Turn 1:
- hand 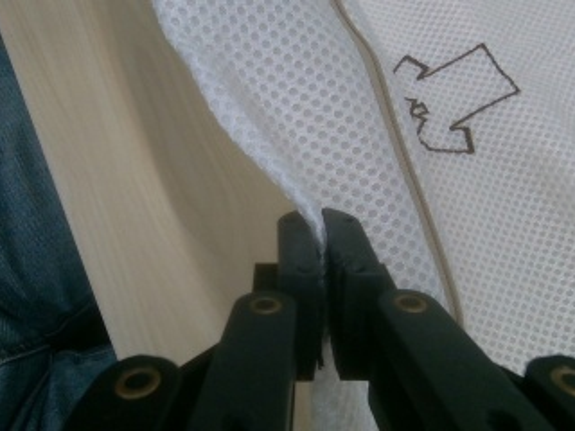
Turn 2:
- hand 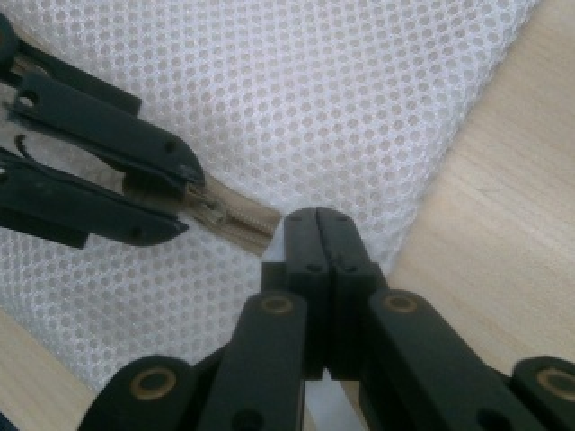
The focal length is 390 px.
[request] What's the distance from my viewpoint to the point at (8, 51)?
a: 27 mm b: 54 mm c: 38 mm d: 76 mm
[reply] d
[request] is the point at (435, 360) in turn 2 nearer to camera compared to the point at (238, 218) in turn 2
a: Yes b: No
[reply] a
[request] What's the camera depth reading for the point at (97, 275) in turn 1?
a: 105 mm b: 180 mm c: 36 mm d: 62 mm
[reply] b
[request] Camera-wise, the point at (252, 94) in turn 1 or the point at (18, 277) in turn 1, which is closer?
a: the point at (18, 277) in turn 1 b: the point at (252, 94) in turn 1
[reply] b
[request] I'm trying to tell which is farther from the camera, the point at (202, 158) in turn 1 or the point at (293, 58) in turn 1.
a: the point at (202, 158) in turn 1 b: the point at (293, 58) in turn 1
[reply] a
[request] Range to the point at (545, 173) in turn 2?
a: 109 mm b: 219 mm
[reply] a
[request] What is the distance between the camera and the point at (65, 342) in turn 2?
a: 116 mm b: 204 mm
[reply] a
